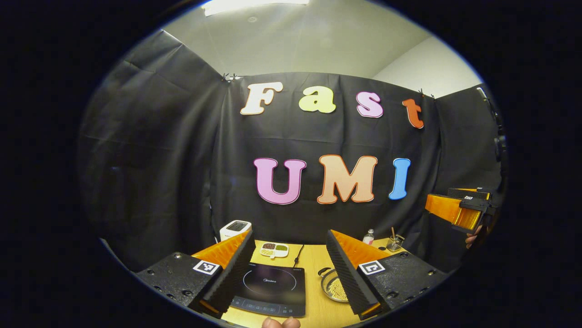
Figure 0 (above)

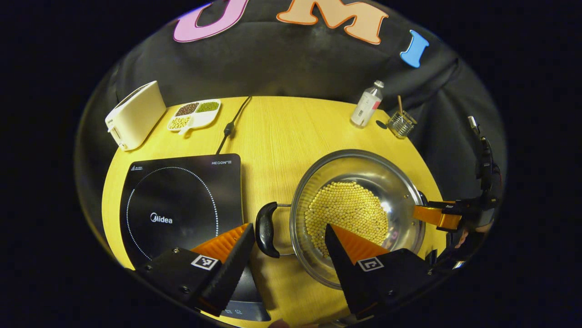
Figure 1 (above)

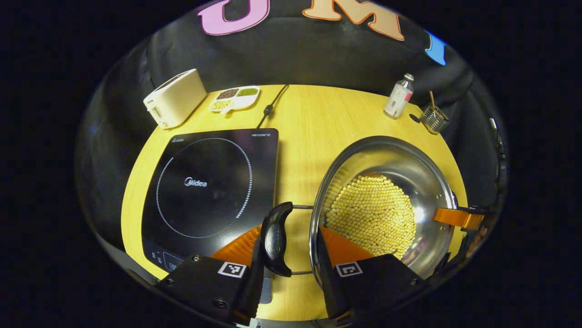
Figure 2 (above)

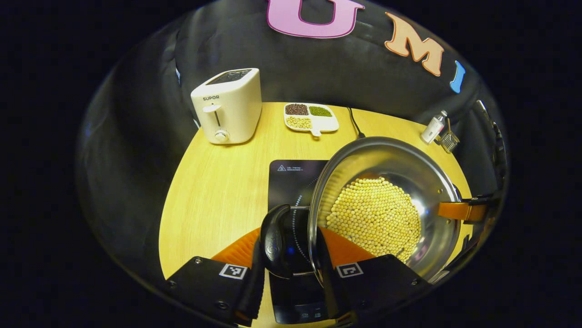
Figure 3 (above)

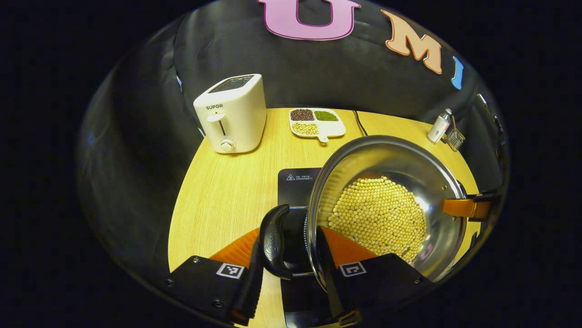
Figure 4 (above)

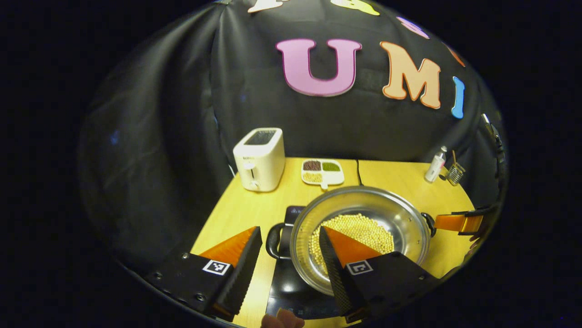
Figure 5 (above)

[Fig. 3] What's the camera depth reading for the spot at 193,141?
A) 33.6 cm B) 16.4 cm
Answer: A
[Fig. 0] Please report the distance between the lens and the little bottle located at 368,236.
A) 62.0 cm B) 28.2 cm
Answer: A
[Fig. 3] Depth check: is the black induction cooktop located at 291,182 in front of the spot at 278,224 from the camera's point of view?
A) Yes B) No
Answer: B
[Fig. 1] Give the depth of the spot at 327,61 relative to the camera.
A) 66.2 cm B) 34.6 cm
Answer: B
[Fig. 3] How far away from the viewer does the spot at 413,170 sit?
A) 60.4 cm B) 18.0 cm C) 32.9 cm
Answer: B
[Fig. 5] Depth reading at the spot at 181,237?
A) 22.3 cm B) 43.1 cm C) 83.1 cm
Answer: B
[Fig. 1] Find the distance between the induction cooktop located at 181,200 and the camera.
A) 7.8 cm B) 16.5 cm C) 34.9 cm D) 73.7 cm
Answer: B
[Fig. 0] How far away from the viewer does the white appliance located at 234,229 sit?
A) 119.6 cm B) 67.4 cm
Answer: B
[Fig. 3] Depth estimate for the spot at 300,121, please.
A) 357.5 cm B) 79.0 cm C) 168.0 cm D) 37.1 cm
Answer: D
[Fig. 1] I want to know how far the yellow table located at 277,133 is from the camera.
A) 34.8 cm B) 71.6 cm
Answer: A
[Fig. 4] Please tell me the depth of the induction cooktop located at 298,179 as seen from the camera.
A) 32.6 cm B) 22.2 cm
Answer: B
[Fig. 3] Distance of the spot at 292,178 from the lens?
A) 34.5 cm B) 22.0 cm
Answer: B
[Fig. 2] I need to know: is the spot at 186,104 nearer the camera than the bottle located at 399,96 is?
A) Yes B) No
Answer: B
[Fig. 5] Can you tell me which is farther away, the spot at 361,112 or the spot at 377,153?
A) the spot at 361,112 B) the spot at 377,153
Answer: B
